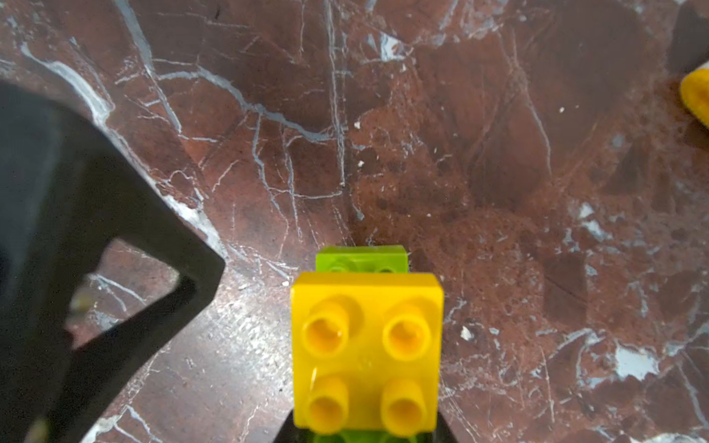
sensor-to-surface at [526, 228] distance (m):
0.147
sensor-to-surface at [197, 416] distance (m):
0.163
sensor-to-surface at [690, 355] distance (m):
0.147
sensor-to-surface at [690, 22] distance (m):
0.137
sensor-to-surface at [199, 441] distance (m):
0.164
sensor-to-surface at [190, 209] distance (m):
0.155
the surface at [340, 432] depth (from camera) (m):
0.079
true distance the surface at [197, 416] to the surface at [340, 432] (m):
0.119
